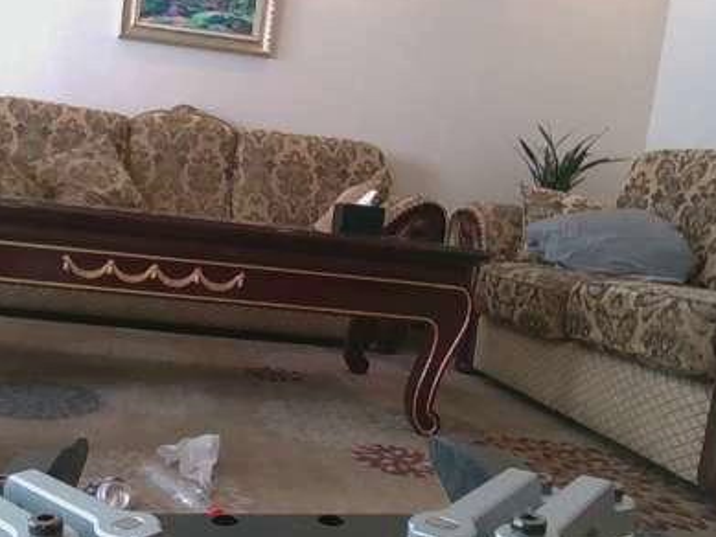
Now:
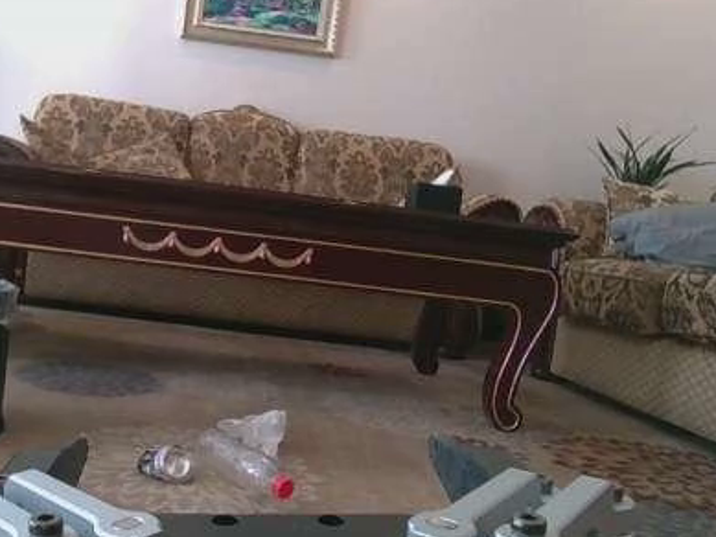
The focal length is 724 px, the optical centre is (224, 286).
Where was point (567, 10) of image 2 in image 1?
[492, 10]
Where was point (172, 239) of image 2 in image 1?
[110, 267]
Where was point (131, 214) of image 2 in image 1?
[71, 243]
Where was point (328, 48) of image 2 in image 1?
[264, 48]
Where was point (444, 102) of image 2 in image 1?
[376, 100]
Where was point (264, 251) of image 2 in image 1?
[198, 275]
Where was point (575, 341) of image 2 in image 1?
[493, 339]
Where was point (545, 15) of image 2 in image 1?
[471, 16]
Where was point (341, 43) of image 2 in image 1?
[276, 43]
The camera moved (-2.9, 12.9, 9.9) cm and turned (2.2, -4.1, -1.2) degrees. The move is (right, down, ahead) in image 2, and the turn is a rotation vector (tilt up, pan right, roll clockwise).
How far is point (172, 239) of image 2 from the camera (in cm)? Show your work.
Match in image 1: (110, 267)
Lens distortion: small
With the camera's turn undone = (110, 267) rotated by (-2.2, 4.1, 1.2) degrees = (163, 293)
Parallax in y = 293 - 239 = 54 px
Pixels from centre = 293 - 286 = 7 px
Depth = (focal length × move down - pixels from centre × move ahead) / parallax = (724 × 12.9 - 7 × 9.9) / 54 = (9339.6 - 69.3) / 54 = 9270.3 / 54 = 171.7 cm
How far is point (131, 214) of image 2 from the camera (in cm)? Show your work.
Match in image 1: (71, 243)
Lens distortion: small
With the camera's turn undone = (71, 243) rotated by (-2.2, 4.1, 1.2) degrees = (125, 269)
Parallax in y = 269 - 214 = 55 px
Pixels from centre = 269 - 286 = -17 px
Depth = (focal length × move down - pixels from centre × move ahead) / parallax = (724 × 12.9 - (-17) × 9.9) / 55 = (9339.6 - (-168.3)) / 55 = 9507.9 / 55 = 172.9 cm
